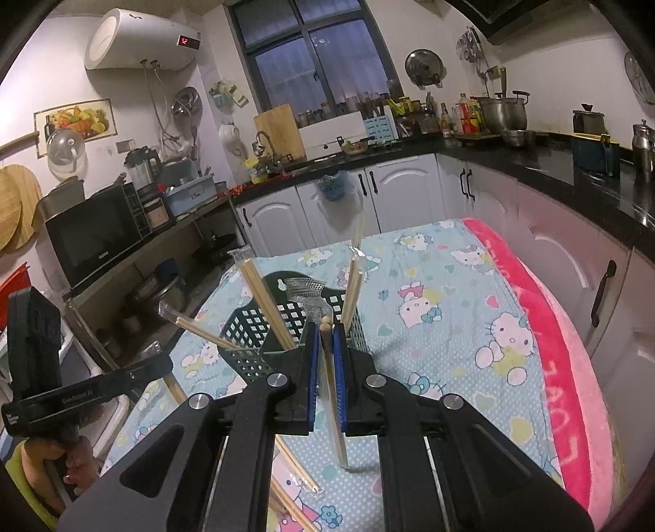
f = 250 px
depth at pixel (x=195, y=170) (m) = 1.4
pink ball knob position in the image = not in this picture
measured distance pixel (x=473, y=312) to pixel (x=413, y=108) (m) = 1.6
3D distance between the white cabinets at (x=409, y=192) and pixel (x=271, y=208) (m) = 0.8
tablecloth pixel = (x=450, y=340)
